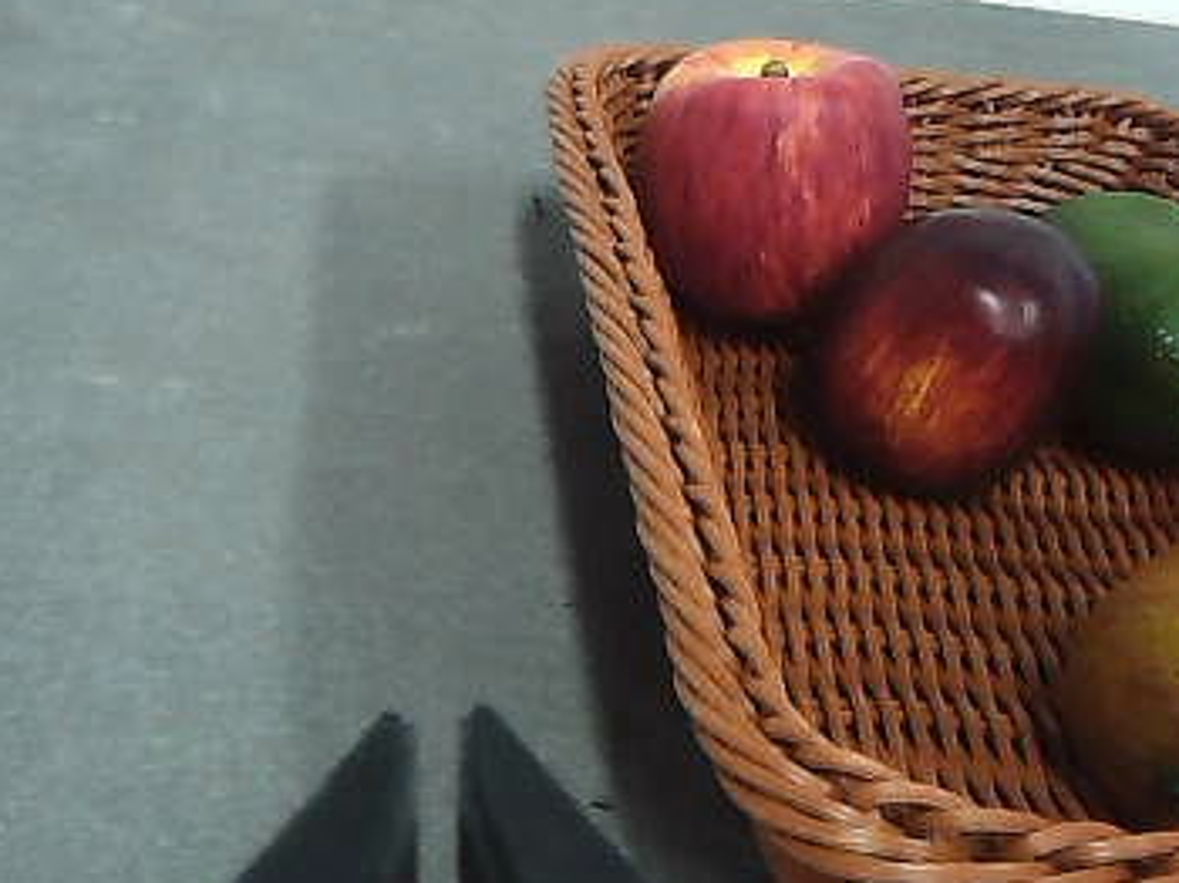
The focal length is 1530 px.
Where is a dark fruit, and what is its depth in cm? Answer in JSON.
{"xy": [948, 345], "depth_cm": 32.8}
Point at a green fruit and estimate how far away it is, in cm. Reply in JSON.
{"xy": [1167, 318], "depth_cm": 35.1}
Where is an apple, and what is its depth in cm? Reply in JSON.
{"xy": [776, 173], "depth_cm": 37.0}
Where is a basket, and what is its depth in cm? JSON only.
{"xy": [685, 473], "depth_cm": 26.2}
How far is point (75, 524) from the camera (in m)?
0.33
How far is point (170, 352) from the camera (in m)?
0.39
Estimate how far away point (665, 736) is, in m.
0.29
